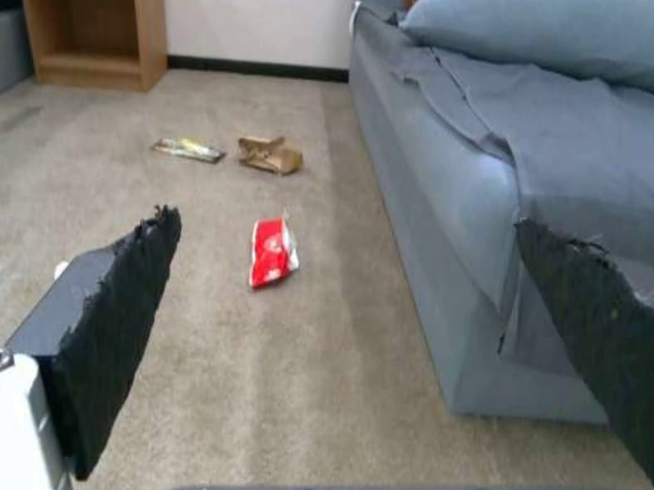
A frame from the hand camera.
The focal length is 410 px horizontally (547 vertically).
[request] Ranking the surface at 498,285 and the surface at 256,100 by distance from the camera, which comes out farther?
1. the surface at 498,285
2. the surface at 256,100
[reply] 2. the surface at 256,100
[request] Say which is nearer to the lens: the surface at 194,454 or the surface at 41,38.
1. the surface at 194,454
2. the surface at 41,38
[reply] 1. the surface at 194,454
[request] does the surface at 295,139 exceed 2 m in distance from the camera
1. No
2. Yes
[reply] 1. No
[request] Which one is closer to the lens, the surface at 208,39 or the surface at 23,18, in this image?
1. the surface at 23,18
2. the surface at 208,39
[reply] 1. the surface at 23,18
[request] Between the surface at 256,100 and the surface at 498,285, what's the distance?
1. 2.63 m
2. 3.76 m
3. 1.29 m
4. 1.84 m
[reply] 3. 1.29 m
